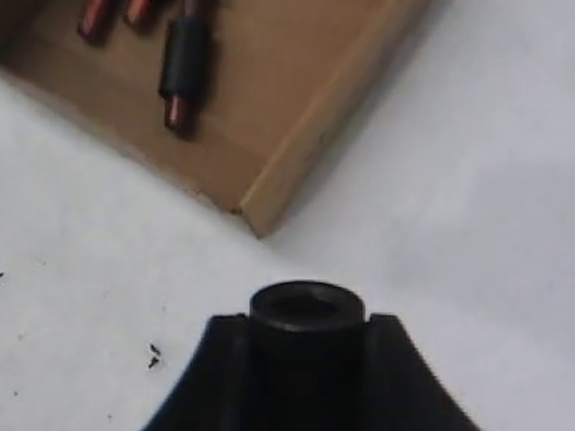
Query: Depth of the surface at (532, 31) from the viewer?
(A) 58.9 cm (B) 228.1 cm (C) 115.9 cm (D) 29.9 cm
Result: D
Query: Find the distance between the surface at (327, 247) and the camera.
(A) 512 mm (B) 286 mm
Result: B
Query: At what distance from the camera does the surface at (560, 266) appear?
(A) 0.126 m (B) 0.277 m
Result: B
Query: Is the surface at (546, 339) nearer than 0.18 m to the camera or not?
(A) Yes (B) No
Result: B
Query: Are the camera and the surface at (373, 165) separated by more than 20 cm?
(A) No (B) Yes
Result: B
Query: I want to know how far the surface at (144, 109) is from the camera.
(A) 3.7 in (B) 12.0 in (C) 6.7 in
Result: B
